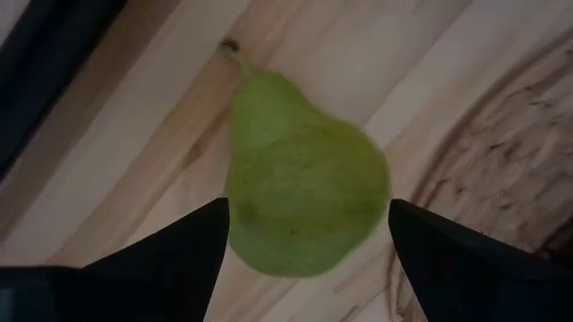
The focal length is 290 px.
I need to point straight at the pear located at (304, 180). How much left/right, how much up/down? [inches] 0.2 in left, 0.5 in up
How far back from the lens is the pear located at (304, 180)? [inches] roughly 4.2 in
